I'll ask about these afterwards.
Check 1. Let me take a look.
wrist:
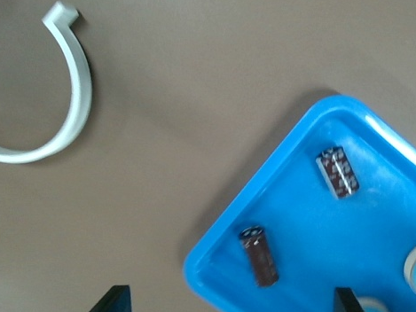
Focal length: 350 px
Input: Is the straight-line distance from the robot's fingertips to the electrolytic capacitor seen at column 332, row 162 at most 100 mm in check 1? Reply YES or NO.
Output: NO
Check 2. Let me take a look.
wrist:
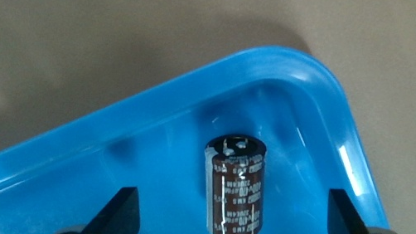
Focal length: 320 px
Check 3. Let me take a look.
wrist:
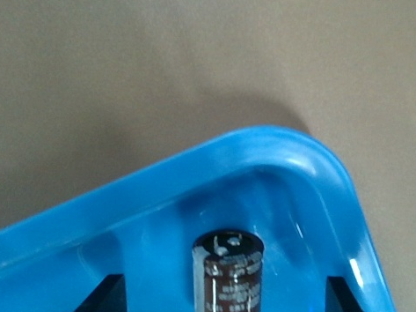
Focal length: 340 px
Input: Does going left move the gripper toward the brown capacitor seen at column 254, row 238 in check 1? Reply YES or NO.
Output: NO
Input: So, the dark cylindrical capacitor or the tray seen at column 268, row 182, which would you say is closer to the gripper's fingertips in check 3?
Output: dark cylindrical capacitor
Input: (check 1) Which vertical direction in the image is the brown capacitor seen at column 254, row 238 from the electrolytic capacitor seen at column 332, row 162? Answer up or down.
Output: down
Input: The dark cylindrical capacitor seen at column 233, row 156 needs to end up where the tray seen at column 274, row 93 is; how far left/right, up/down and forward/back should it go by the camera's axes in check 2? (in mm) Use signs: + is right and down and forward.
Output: [20, -29, 17]
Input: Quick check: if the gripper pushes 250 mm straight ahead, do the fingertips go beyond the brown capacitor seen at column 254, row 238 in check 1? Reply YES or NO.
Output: YES
